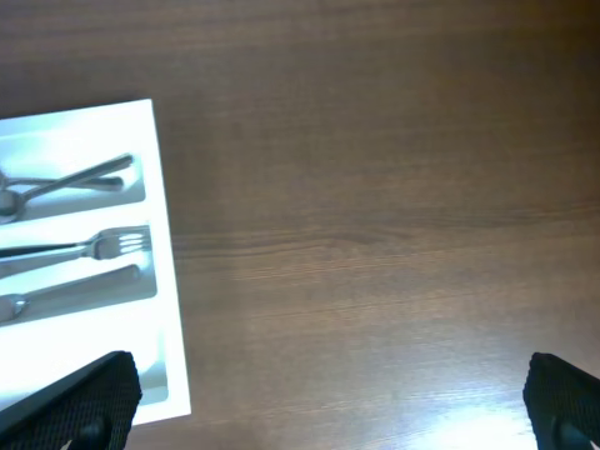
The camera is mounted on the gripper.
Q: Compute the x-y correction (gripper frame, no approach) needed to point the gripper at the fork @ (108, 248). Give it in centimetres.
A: 25.0 left; 14.3 down
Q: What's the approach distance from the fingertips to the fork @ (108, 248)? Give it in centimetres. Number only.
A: 33.0
